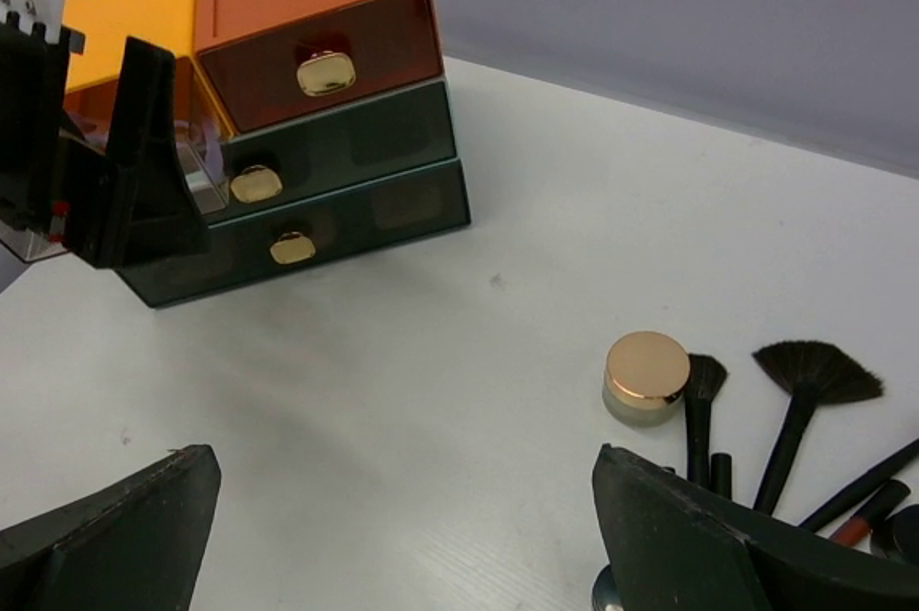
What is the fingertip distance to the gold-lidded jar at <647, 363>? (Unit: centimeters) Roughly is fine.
~34 centimeters.
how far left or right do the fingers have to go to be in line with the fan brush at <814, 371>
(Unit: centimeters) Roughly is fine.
30 centimeters right.
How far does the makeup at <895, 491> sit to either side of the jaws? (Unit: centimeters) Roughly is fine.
31 centimeters right.
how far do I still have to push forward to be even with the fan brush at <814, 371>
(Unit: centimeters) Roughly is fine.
~22 centimeters.
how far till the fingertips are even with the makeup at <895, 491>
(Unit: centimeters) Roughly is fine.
~12 centimeters.
